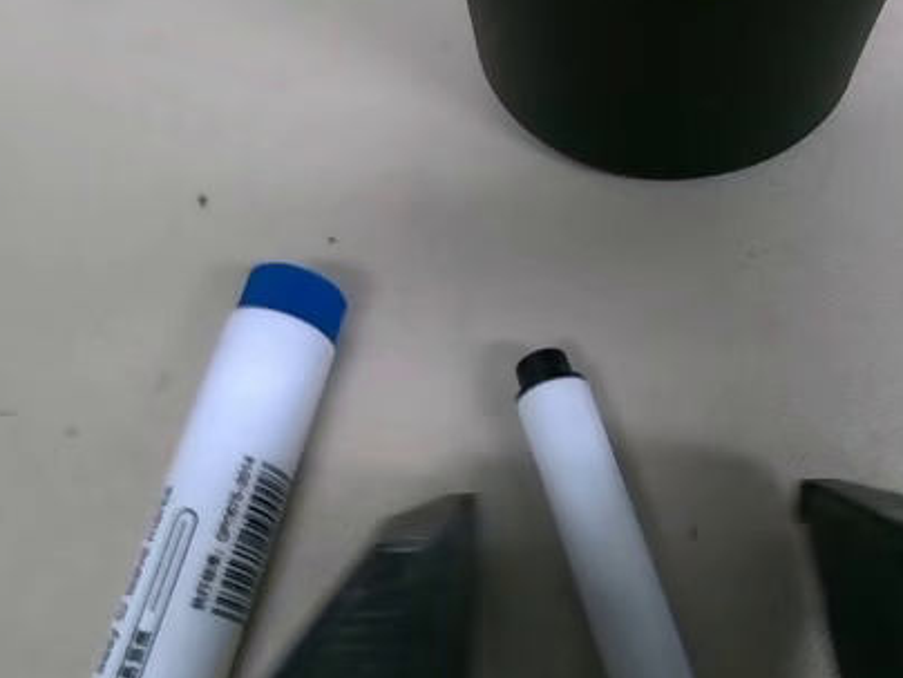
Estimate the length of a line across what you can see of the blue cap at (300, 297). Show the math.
Physical span ≈ 1.3 cm
Edges: (249, 277), (343, 314)
Span in pixels = √((343 - 249)² + (314 - 277)²) = 101 px
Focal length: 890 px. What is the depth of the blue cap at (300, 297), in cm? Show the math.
Distance from the camera = focal length × physical span / span in pixels = 890 × 1.3 / 101 = 11.5 cm
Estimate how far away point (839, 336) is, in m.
0.12
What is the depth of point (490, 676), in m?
0.10
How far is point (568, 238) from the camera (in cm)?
13.1
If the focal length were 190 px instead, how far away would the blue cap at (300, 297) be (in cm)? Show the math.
Distance from the camera = focal length × physical span / span in pixels = 190 × 1.3 / 101 = 2.4 cm
